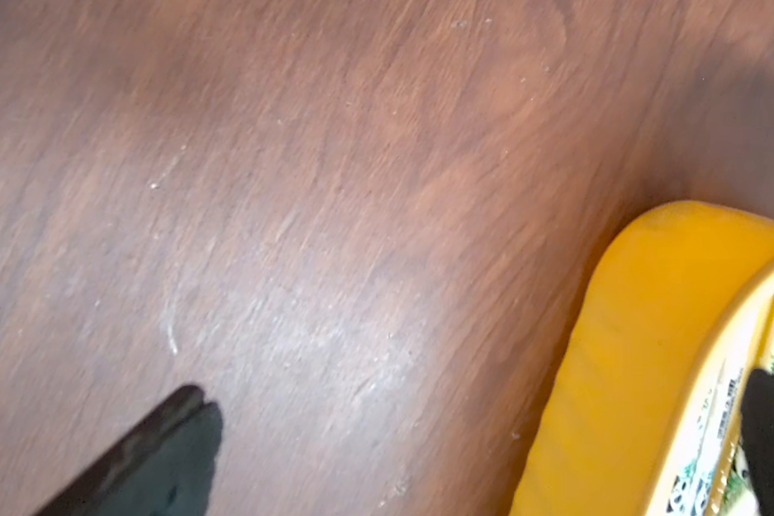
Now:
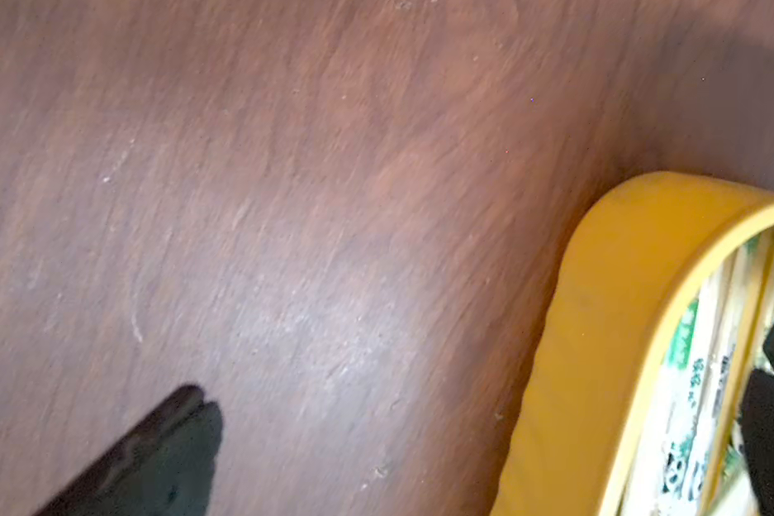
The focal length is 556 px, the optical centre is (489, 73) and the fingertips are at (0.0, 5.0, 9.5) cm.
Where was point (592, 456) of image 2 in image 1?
[624, 482]
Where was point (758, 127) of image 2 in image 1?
out of view
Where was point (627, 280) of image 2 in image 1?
[663, 310]
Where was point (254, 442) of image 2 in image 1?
[278, 458]
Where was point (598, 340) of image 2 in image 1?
[629, 365]
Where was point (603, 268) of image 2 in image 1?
[634, 294]
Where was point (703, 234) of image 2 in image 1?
[745, 267]
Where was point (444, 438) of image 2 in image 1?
[462, 456]
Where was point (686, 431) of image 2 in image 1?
[693, 453]
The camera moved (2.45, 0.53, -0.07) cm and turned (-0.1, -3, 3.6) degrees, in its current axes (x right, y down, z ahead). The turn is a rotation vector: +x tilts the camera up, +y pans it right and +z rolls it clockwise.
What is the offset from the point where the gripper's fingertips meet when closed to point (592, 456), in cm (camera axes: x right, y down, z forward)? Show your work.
Match in image 1: (624, 482)
Lens distortion: small
With the camera's turn undone = (624, 482) rotated by (0.1, 3, -3.6) degrees = (681, 476)
Parallax in x = 681 - 592 = 89 px
Pixels from centre = 681 - 489 = 192 px
Depth = (focal length * move right - pixels from centre * move ahead) / parallax = (556 * 2.45 - 192 * (-0.07)) / 89 = (1362.2 - (-13.44)) / 89 = 1375.64 / 89 = 15.5 cm
Right of the camera: about 2.9 cm
Down from the camera: about 10.0 cm
From the fingertips = (right, down, depth) - fingertips = (2.9, 10.0, 15.5) - (0.0, 5.0, 9.5) = (2.9, 5.0, 6.0) cm
Between the fingers? no
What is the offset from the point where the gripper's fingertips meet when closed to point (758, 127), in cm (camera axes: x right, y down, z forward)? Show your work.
Match in image 1: out of view, so can't triangulate
Depth by eye: about 23.5 cm
Right of the camera: about 11.4 cm
Down from the camera: about 2.1 cm
From the fingertips = (right, down, depth) - fingertips = (11.4, 2.1, 23.5) - (0.0, 5.0, 9.5) = (11.4, -2.9, 14.0) cm
Between the fingers? no
